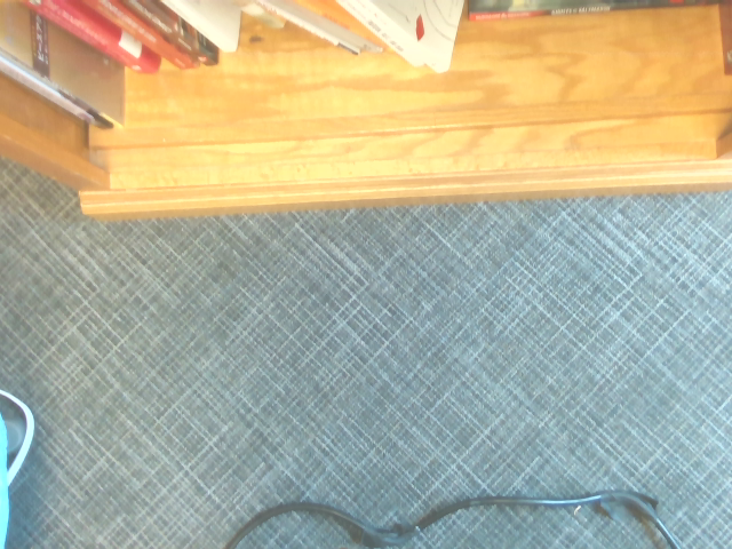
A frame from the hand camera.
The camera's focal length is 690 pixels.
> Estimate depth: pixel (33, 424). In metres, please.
0.446 m
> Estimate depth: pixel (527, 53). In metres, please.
0.394 m
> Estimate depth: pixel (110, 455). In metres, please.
0.446 m
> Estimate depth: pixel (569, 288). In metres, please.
0.438 m
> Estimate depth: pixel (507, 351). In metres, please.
0.438 m
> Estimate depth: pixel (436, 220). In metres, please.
0.443 m
